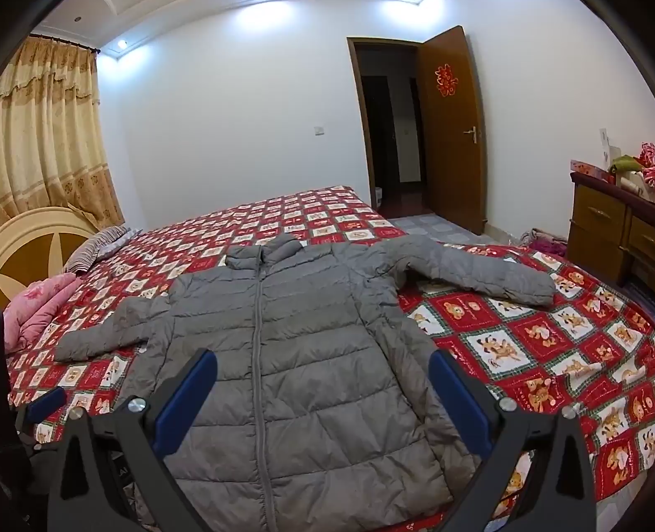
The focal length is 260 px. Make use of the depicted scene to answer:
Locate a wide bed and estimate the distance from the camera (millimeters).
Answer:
(536, 340), 264 millimeters

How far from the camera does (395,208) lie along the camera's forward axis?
314.4 centimetres

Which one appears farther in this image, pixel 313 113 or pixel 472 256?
pixel 313 113

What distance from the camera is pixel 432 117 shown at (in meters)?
2.224

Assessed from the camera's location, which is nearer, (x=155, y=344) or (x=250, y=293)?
(x=155, y=344)

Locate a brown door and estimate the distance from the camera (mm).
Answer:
(451, 128), 2009 mm

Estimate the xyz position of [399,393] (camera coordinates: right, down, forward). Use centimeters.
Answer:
(8.0, 13.8, 24.7)

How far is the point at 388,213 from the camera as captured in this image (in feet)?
9.810

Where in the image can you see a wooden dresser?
(611,228)

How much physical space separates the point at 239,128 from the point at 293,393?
2.334 meters

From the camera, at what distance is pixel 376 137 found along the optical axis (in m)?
3.546

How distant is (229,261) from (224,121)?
195.5 centimetres

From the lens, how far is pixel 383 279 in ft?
1.500

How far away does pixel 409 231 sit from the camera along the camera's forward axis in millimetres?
2406

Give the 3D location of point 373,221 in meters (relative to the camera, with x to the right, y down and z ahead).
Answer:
(0.154, -0.148, 0.840)

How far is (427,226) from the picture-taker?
2.488 metres

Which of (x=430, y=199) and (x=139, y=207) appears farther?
(x=430, y=199)

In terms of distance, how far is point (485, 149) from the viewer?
1757mm

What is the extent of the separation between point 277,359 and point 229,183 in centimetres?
221.1

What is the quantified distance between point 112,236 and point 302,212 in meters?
1.399
